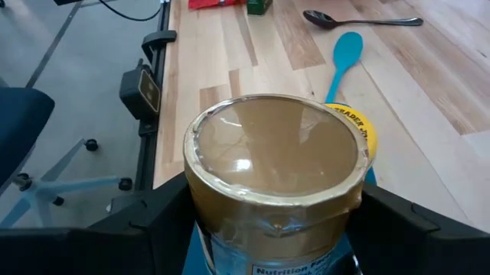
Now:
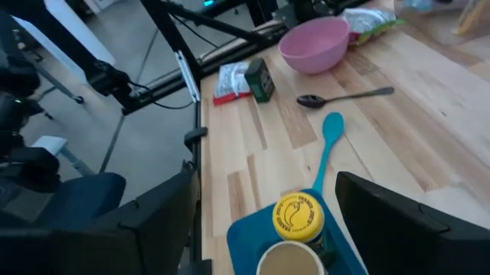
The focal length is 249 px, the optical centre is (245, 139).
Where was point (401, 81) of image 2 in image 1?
[432, 14]
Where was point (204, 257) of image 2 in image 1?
[155, 186]
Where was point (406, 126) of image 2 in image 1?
[437, 61]
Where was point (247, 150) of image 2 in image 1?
[230, 64]
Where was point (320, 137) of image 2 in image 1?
[329, 60]
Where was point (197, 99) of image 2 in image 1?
[165, 1]
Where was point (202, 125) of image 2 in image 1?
[170, 28]
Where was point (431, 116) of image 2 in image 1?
[467, 54]
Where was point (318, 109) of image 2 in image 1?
[326, 31]
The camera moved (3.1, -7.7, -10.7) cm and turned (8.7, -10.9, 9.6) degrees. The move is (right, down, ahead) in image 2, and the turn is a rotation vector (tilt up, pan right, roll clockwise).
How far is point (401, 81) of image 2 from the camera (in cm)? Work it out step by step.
Match in image 1: (432, 14)
Lens distortion: small
With the camera's turn undone = (432, 14) rotated by (-8.7, 10.9, -9.6) degrees = (475, 7)
Disparity in x = 475 - 401 = 74 px
Pixels from centre = 475 - 245 = 230 px
Depth = (focal length · move right - pixels from centre · move ahead) / disparity = (249 · 3.1 - 230 · (-10.7)) / 74 = (771.9 - (-2461)) / 74 = 3232.9 / 74 = 43.7 cm
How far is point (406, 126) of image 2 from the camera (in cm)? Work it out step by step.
Match in image 1: (437, 61)
Lens distortion: small
With the camera's turn undone = (437, 61) rotated by (-8.7, 10.9, -9.6) degrees = (497, 52)
Disparity in x = 497 - 406 = 91 px
Pixels from centre = 497 - 245 = 252 px
Depth = (focal length · move right - pixels from centre · move ahead) / disparity = (249 · 3.1 - 252 · (-10.7)) / 91 = (771.9 - (-2696.4)) / 91 = 3468.3 / 91 = 38.1 cm
